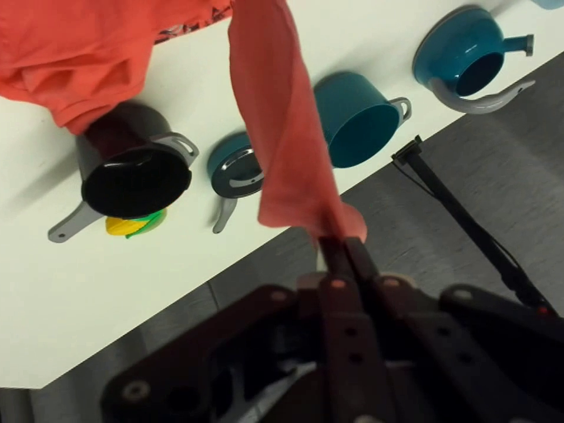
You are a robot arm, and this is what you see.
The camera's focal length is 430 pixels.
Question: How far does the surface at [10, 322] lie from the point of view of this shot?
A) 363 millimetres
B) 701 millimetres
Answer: B

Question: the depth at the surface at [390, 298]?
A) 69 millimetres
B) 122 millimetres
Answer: B

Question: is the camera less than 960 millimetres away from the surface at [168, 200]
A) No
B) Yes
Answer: B

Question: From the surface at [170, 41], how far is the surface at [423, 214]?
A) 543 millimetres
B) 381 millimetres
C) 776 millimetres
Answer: C

